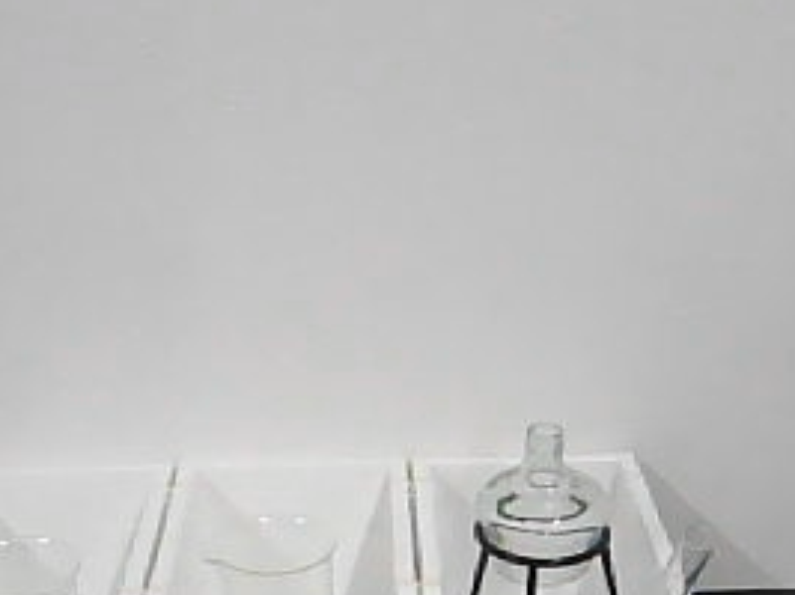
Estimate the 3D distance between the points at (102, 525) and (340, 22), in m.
0.365
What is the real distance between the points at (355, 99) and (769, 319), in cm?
30.7
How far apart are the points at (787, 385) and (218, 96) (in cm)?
41.8
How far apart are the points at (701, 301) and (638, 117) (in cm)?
12.9
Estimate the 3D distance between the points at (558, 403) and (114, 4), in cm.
37.7
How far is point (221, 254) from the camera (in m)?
0.937
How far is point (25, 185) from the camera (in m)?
0.916
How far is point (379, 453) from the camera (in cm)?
100.1
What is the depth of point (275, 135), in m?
0.909
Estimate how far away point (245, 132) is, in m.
0.907
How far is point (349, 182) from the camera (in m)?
0.924
